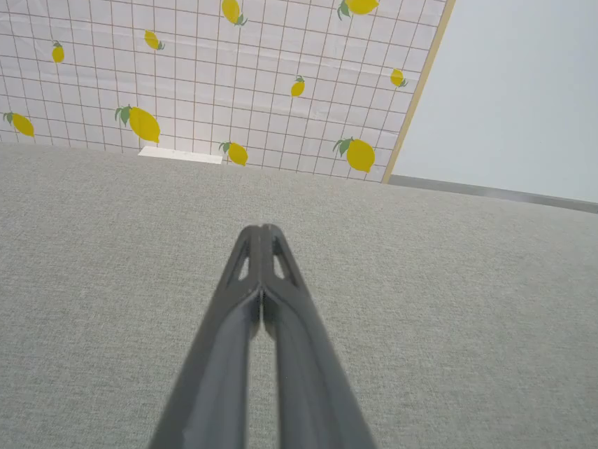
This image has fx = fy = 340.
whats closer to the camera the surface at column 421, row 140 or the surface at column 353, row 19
surface at column 353, row 19

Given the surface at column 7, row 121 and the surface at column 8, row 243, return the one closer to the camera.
surface at column 8, row 243

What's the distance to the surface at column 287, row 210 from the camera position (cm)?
34.8

